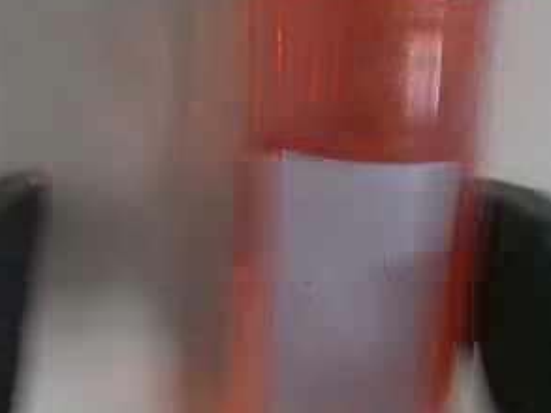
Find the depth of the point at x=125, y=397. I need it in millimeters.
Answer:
110 mm
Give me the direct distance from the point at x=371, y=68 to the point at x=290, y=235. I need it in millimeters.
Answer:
20 mm
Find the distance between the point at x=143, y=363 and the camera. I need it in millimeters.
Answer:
110 mm
